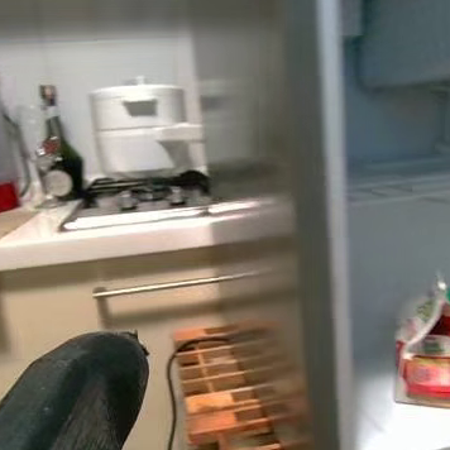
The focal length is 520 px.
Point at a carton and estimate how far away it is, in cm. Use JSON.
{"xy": [431, 349], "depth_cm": 45.9}
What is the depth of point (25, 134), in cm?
109.5
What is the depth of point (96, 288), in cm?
75.9
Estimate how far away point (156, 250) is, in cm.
75.6
